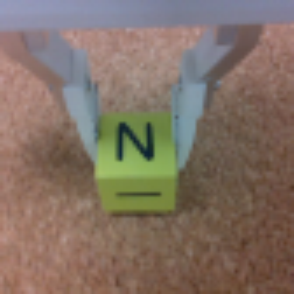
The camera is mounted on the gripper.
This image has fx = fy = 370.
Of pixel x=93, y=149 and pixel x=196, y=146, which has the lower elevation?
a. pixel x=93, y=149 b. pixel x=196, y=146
b. pixel x=196, y=146

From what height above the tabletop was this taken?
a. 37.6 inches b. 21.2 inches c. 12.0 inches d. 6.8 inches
d. 6.8 inches

